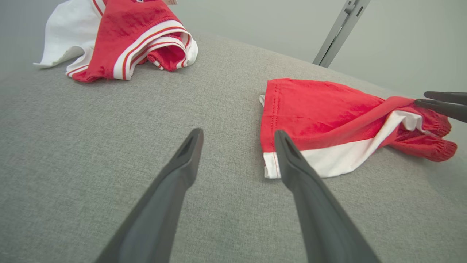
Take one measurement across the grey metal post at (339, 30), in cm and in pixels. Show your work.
Real size ≈ 7.6 cm
Opposite edges: (332, 26), (348, 36)
Size in pixels = sqrt((348 - 332)^2 + (36 - 26)^2) = 19 px
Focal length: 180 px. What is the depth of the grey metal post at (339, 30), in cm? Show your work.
Depth = focal length * real size / size in pixels = 180 * 7.6 / 19 = 72.0 cm
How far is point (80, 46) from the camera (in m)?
0.235
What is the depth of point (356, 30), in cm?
67.6
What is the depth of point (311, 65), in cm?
42.5
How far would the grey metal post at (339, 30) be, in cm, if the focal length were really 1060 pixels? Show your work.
Depth = focal length * real size / size in pixels = 1060 * 7.6 / 19 = 424.0 cm
